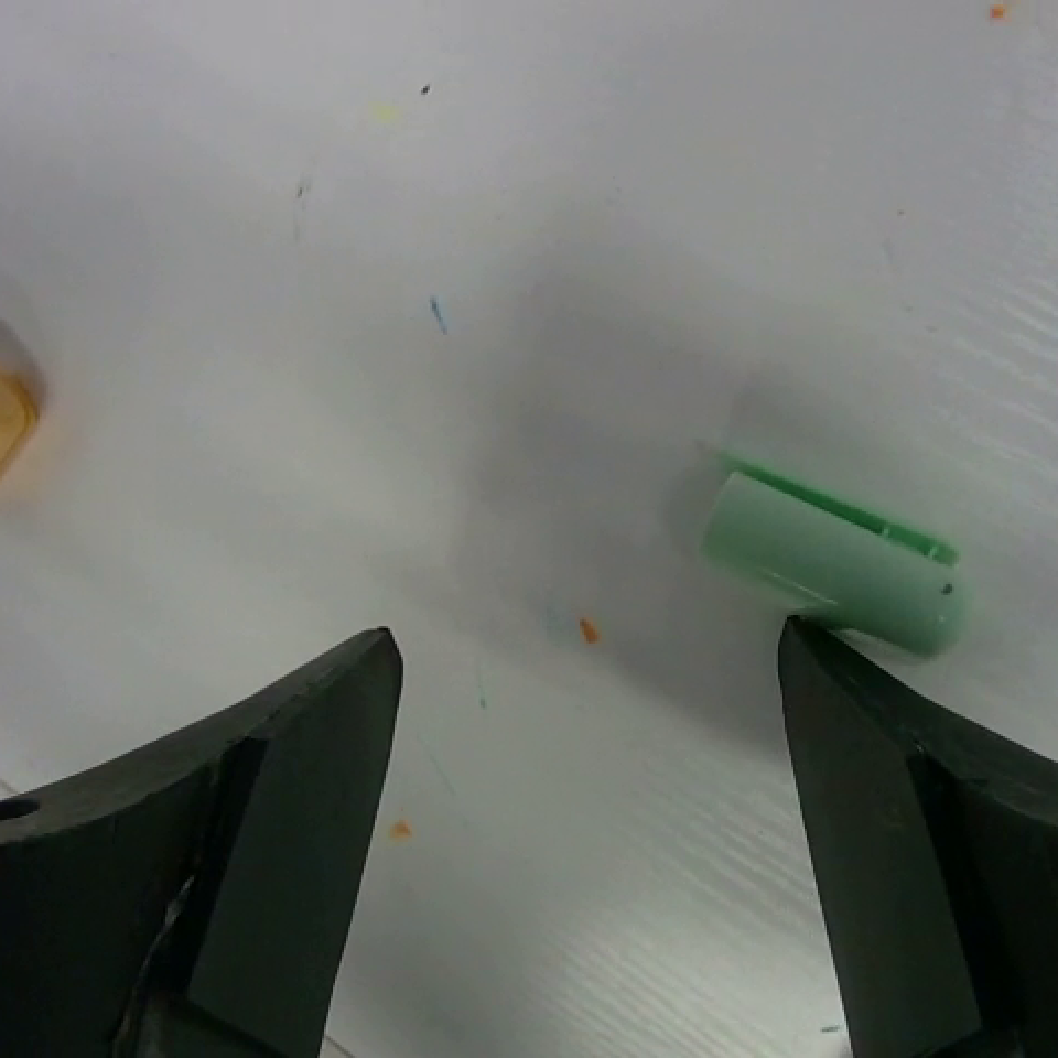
the pale green marker located at (851, 571) measured width: 0.020 metres
the pale green marker located at (851, 571) len: 0.043 metres
